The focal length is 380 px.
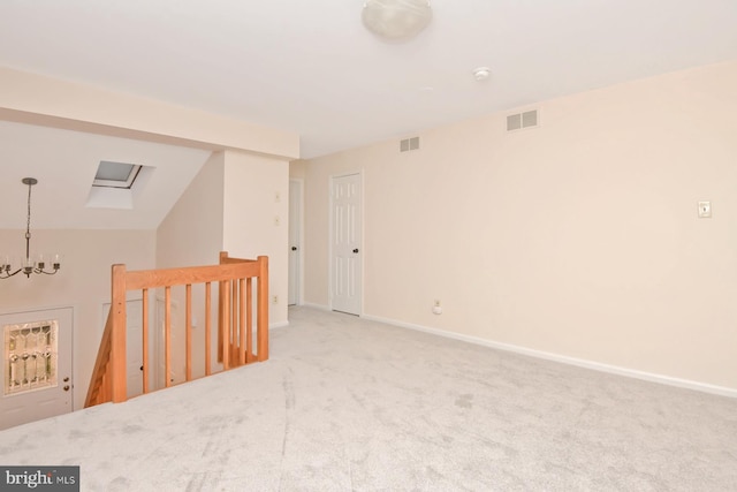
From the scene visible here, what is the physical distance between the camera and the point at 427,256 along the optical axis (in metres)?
4.28

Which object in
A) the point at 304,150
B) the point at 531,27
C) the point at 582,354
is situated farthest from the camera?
the point at 304,150

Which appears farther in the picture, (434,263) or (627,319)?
(434,263)

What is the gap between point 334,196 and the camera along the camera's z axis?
542 cm

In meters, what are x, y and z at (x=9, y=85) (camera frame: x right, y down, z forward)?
(-2.53, -1.13, 2.67)

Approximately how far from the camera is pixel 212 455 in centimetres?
183

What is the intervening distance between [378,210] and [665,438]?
3.46m

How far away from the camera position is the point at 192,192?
4.61 metres

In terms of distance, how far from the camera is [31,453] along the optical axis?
1818mm

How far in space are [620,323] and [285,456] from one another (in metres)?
2.70

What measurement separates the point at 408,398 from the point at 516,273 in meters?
1.72

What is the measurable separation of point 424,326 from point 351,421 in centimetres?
224

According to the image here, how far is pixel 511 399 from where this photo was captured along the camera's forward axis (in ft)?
8.28

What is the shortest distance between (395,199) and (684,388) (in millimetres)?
3133

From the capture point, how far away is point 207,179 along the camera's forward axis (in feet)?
14.3

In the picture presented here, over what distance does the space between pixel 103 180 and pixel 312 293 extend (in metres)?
3.02

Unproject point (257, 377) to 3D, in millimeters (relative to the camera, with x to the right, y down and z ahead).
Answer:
(-838, 990, 2852)

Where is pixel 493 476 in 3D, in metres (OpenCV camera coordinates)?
(0.56, 1.04, 1.71)

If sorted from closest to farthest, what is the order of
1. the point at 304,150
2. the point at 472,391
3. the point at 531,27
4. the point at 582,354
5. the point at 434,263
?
the point at 531,27
the point at 472,391
the point at 582,354
the point at 434,263
the point at 304,150

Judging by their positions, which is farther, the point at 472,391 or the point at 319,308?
the point at 319,308

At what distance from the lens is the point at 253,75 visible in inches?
110

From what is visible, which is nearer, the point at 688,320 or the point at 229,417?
the point at 229,417

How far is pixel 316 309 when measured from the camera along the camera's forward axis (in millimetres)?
5559
